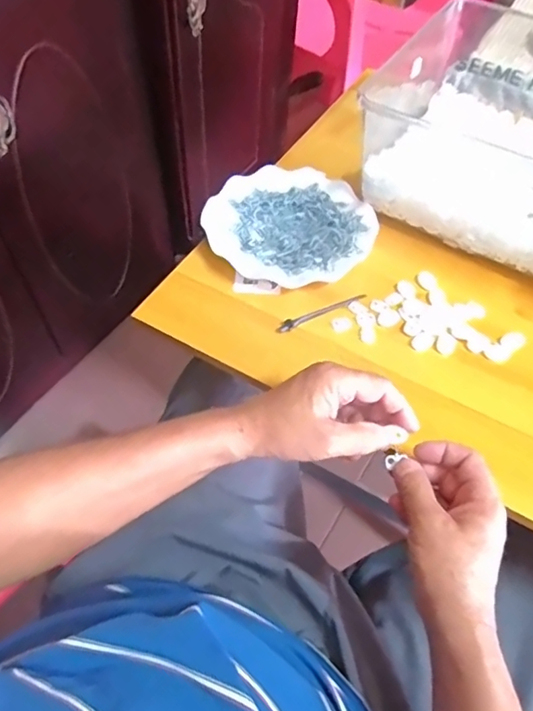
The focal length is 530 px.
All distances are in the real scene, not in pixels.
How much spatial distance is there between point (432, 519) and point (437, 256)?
32.6 centimetres

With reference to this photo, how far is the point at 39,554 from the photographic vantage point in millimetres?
370

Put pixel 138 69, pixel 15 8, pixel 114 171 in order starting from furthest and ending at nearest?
pixel 114 171, pixel 138 69, pixel 15 8

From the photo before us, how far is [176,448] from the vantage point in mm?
390

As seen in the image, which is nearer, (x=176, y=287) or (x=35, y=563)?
(x=35, y=563)

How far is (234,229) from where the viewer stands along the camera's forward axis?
1.930 feet

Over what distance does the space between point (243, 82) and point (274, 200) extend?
0.526m

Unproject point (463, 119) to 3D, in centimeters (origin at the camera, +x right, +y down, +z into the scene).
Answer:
(26.0, -31.2, 70.3)

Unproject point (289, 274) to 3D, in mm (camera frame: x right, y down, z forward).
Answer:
(24, -85, 558)

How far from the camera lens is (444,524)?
0.371 m

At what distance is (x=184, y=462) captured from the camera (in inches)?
15.67

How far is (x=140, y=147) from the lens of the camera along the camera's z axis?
3.060 ft

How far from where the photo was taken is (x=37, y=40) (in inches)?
26.40

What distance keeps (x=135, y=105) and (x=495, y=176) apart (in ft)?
1.900

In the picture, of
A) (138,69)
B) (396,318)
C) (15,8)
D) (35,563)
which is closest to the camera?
(35,563)

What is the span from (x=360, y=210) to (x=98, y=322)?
65.0 centimetres

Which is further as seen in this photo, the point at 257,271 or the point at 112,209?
the point at 112,209

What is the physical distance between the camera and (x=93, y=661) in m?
0.304

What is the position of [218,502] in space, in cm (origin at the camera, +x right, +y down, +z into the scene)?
(-4.5, 13.8, 49.8)

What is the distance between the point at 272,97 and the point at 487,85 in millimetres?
456

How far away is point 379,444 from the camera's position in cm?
41.0

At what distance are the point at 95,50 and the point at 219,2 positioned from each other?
0.742ft

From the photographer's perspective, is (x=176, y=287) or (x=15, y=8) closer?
(x=176, y=287)
